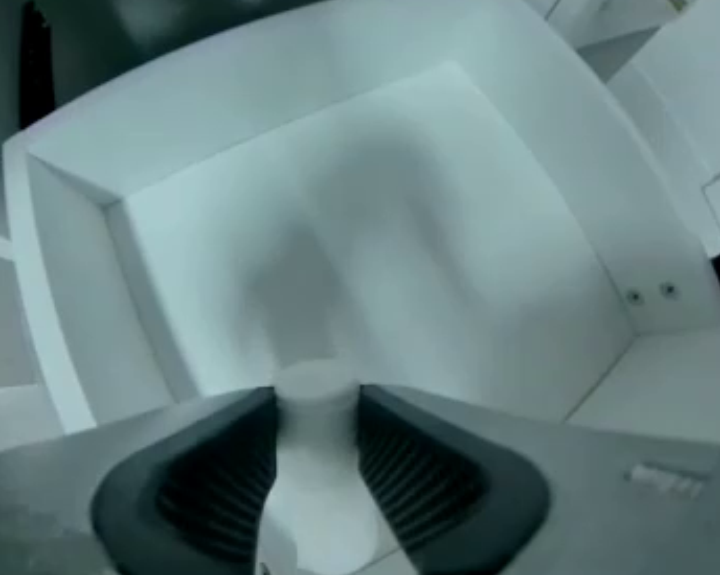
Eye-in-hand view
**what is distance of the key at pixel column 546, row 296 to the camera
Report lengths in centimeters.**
Key not visible.

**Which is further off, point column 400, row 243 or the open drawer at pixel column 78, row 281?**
point column 400, row 243

